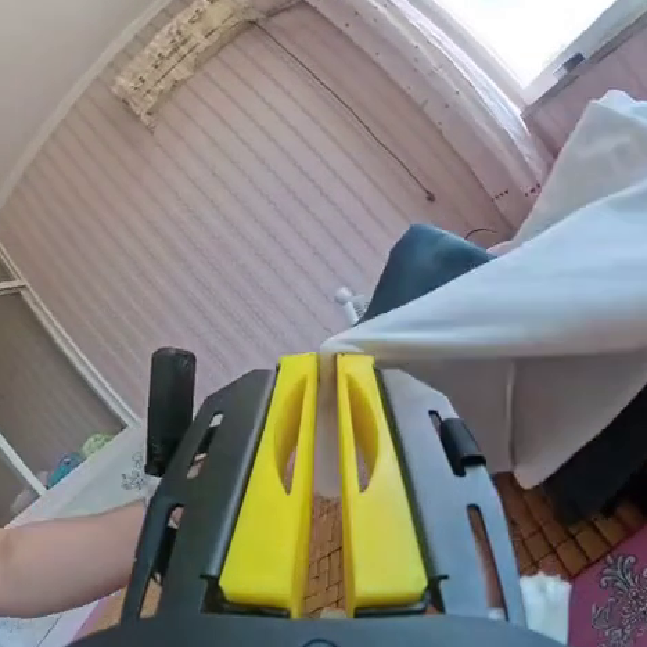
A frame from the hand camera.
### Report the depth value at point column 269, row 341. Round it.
222 centimeters

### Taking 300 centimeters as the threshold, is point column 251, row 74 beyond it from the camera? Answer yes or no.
no

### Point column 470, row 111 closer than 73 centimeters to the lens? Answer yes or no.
no

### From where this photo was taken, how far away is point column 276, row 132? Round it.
203 centimeters

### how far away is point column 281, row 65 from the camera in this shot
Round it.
194 centimeters

